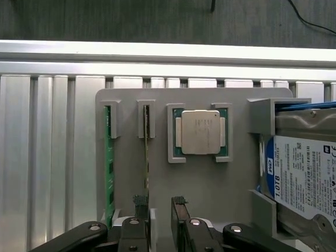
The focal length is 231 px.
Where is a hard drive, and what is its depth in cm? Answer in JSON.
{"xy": [301, 174], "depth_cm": 17.3}
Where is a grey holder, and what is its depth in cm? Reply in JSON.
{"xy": [196, 185], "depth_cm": 23.8}
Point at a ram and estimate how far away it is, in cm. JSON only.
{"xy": [147, 150], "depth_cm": 23.4}
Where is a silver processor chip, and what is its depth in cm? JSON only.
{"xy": [198, 133], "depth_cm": 22.5}
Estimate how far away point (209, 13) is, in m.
1.111
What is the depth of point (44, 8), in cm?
107.3
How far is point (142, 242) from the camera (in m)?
0.088
